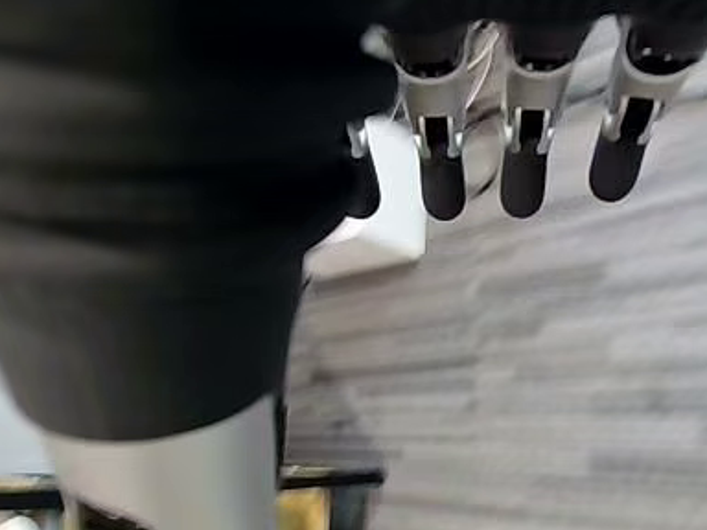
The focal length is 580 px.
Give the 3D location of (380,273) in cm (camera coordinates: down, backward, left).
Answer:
(1.3, -95.9, -4.6)

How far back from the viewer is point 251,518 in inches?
2.83

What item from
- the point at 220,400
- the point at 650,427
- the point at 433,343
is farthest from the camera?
the point at 433,343

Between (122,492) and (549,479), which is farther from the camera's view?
(549,479)

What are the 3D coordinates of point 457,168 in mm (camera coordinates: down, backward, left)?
(-29, -176, -32)

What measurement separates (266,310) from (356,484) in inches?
33.74

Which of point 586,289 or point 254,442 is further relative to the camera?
point 586,289

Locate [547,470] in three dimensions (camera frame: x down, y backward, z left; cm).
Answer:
(25.0, -66.6, -23.8)

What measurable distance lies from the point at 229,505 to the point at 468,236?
2.648 ft

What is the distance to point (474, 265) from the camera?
0.829 meters

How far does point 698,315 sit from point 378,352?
1.553ft

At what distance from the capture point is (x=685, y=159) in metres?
0.664

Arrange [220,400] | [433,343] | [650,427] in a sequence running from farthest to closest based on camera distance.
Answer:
[433,343]
[650,427]
[220,400]

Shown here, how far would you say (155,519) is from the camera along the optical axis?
2.59 inches

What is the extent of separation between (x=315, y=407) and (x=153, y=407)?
0.960 meters

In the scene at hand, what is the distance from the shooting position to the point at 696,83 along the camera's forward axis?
683 mm

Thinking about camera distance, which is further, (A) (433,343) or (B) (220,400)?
(A) (433,343)

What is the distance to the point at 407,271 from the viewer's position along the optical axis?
0.915m

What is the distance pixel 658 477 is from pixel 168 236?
2.192ft

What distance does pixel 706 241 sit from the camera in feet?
2.024

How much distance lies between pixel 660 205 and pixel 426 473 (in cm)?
47.1

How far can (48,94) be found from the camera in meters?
0.046

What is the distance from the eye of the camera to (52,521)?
1.898 ft
